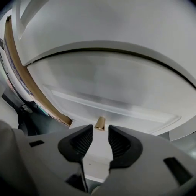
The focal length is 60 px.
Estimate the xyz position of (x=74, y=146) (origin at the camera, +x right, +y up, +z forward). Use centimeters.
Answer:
(-2.8, -5.8, 5.5)

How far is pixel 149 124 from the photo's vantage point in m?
0.082

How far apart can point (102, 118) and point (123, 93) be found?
0.244ft

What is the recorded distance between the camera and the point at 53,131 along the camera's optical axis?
1.413 ft

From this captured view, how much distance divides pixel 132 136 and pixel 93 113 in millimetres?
84

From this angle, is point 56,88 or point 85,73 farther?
point 56,88

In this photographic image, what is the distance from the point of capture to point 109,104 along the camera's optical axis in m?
0.094

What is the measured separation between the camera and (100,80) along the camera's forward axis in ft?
0.213

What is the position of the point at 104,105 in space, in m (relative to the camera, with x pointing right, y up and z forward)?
(0.011, -0.014, 0.099)

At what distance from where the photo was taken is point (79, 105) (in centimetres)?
11.9

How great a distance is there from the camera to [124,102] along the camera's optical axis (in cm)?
8.1

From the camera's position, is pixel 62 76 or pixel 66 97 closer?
pixel 62 76

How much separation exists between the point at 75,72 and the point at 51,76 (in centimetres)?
6.0

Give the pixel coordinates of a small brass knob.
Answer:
(100, 123)

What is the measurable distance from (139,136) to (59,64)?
14.2 centimetres

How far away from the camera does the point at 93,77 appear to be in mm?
64

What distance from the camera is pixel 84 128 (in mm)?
88
